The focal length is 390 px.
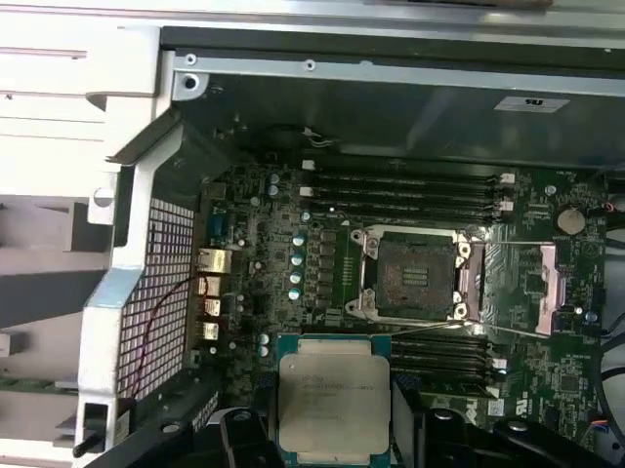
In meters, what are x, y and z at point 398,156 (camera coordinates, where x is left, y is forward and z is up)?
(-0.069, 0.302, 0.065)

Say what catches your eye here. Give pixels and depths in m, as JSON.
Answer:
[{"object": "flat silver-topped square cpu", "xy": [332, 404], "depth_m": 0.148}, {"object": "open square metal-framed socket", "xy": [409, 276], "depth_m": 0.297}]

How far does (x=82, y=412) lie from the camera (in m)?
0.16

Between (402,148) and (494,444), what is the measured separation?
214mm

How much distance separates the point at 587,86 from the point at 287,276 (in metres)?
0.22

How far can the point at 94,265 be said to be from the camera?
323mm

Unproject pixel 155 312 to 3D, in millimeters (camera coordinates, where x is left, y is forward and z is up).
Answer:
(88, 219, -41)

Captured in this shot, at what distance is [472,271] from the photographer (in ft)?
0.96

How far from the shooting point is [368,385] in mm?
148

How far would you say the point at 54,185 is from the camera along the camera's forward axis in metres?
0.34

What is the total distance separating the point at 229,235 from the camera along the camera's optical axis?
308 millimetres

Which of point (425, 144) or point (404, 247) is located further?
point (404, 247)

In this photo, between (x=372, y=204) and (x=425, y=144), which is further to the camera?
(x=372, y=204)

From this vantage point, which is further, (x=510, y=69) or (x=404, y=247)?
(x=404, y=247)

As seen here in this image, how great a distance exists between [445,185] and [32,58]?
37.7 cm

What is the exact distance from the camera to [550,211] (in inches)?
11.67

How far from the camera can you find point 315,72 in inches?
6.24

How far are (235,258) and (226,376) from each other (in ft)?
0.31
